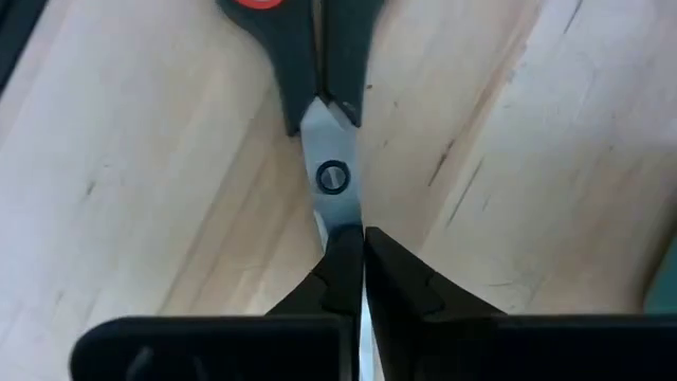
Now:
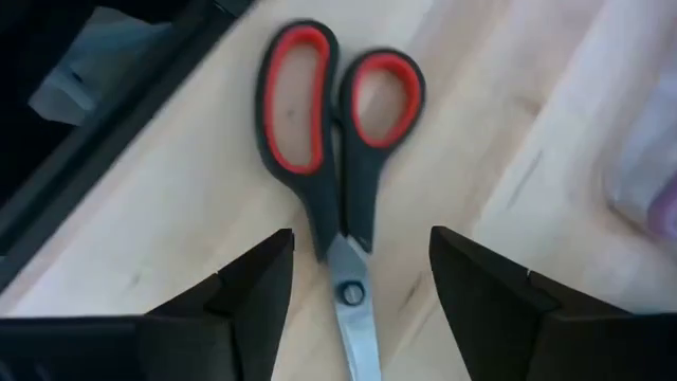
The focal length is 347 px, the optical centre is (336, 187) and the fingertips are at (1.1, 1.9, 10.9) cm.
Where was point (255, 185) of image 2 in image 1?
[216, 45]
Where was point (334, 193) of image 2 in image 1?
[310, 40]
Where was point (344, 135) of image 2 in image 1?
out of view
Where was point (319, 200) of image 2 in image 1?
[290, 49]
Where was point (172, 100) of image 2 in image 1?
out of view
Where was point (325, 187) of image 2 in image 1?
[298, 32]
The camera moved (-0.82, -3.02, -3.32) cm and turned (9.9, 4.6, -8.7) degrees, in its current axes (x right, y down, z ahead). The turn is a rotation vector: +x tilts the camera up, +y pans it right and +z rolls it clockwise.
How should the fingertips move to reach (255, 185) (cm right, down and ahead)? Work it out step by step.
In image 1: (216, 45)
Lens distortion: small
Without the rotation = (216, 45) rotated by (-9.9, -4.6, 8.7) degrees = (210, 90)
Disparity in y = 90 − 185 = -95 px
Pixels from centre = 90 − 187 = -97 px
Depth = (focal length × move down − pixels from centre × move ahead) ÷ disparity = (347 × (-3.02) − (-97) × (-3.32)) ÷ (-95) = (-1047.94 − 322.04) ÷ (-95) = -1369.98 ÷ (-95) = 14.4 cm
Right of the camera = (x − centre x) × depth ÷ focal length = (255 − 336) × 14.4 ÷ 347 = -3.4 cm
Down from the camera = (y − centre y) × depth ÷ focal length = (185 − 187) × 14.4 ÷ 347 = -0.1 cm
From the fingertips = (right, down, depth) − fingertips = (-3.4, -0.1, 14.4) − (1.1, 1.9, 10.9) = (-4.5, -2.0, 3.5) cm
Between the fingers? no
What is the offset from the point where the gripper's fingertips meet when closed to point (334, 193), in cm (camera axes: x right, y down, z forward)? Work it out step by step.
In image 1: (310, 40)
Lens distortion: small
Without the rotation = (310, 40) rotated by (-9.9, -4.6, 8.7) degrees = (301, 101)
Disparity in y = 101 − 193 = -92 px
Pixels from centre = 101 − 187 = -86 px
Depth = (focal length × move down − pixels from centre × move ahead) ÷ disparity = (347 × (-3.02) − (-86) × (-3.32)) ÷ (-92) = (-1047.94 − 285.52) ÷ (-92) = -1333.46 ÷ (-92) = 14.5 cm
Right of the camera = (x − centre x) × depth ÷ focal length = (334 − 336) × 14.5 ÷ 347 = -0.1 cm
Down from the camera = (y − centre y) × depth ÷ focal length = (193 − 187) × 14.5 ÷ 347 = 0.3 cm
From the fingertips = (right, down, depth) − fingertips = (-0.1, 0.3, 14.5) − (1.1, 1.9, 10.9) = (-1.2, -1.6, 3.6) cm
Between the fingers? no
